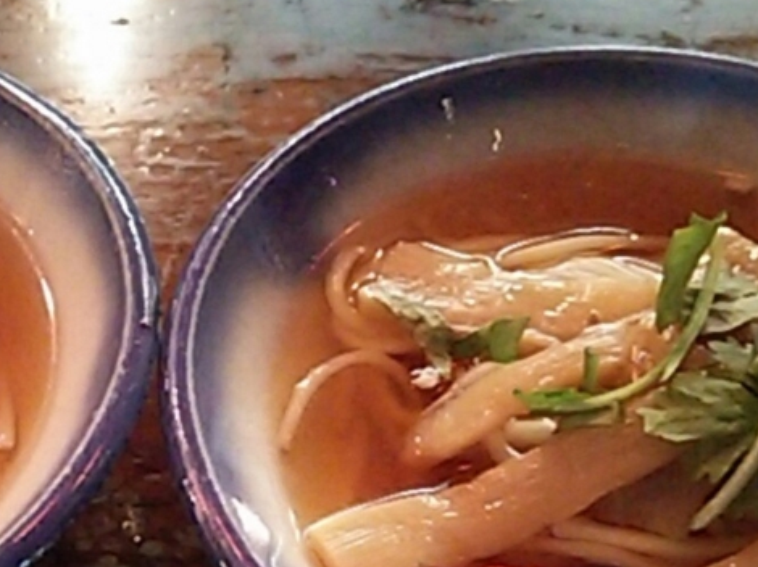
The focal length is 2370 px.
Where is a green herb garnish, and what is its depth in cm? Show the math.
Pixel: (663, 318)
Edge pixels: (576, 416), (726, 219)
Span in the image = √((726 - 576)² + (416 - 219)²) = 248 px
Actual span ≈ 4.4 cm
Depth = focal length · actual span / span in the image = 2370 · 4.4 / 248 = 42.0 cm
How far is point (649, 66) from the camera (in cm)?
46.2
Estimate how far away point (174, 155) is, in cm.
53.1
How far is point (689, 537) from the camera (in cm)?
41.5
